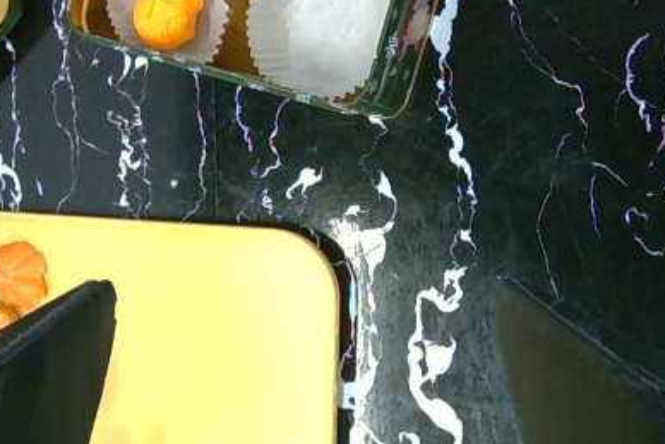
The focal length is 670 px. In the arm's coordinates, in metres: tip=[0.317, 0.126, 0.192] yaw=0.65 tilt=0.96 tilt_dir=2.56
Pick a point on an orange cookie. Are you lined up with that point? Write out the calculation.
Orange cookie: at (19, 270)
Where the gripper would land, going straight down: (472, 254)
Gap right in the picture ≈ -0.274 m
Gap up in the picture ≈ -0.014 m
Picture right, in the arm's axes = (cos(yaw), sin(yaw)) = (cos(0.65), sin(0.65)) = (0.796, 0.605)
Picture up, in the arm's axes = (-sin(yaw), cos(yaw)) = (-0.605, 0.796)
Move = gap right × picture right + gap up × picture up = -0.274 × (0.796, 0.605) + (-0.014) × (-0.605, 0.796) = (-0.210, -0.177) m
Goal = tip + move = (0.317, 0.126) + (-0.210, -0.177) = (0.107, -0.051) m
Length of the move = √((-0.210)² + (-0.177)²) = 0.275 m
Lined up (within 0.02 m)? 0.275 ≥ 0.02, so no
